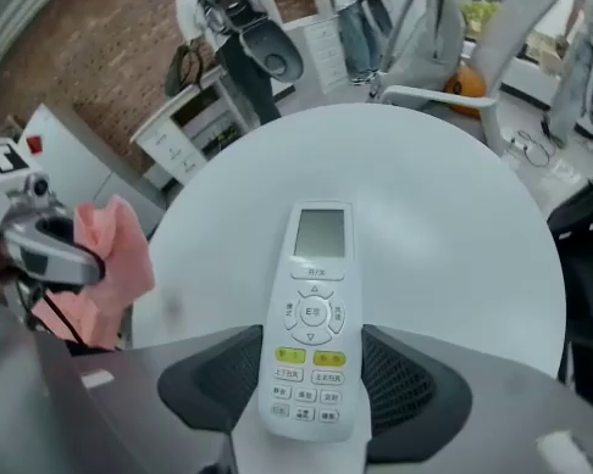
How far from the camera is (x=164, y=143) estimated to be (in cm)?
136.4

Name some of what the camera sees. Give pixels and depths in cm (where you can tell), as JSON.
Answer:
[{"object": "white remote control", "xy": [311, 319], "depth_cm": 10.6}, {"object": "cloth", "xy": [110, 257]}]

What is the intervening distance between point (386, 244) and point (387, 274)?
2.2cm

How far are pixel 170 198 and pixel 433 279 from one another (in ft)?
8.073

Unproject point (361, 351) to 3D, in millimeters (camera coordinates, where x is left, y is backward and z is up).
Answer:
(-37, -94, -68)

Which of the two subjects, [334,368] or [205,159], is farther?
[205,159]

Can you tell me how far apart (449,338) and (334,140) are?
0.206m

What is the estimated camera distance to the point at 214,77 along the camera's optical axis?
1.257m

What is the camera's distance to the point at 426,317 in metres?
0.088

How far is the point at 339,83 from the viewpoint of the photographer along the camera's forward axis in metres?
1.737

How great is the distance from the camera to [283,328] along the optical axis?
0.351 ft

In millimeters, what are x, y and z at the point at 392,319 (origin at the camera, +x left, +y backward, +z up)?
(-57, -97, -50)

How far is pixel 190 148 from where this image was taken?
1.531 m

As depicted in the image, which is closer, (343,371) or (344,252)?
(343,371)

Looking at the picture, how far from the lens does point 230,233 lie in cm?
18.7

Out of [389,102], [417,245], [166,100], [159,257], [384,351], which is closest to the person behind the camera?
[384,351]

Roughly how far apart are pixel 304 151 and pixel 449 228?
0.165 m

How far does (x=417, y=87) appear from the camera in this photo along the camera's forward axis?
37.9 centimetres
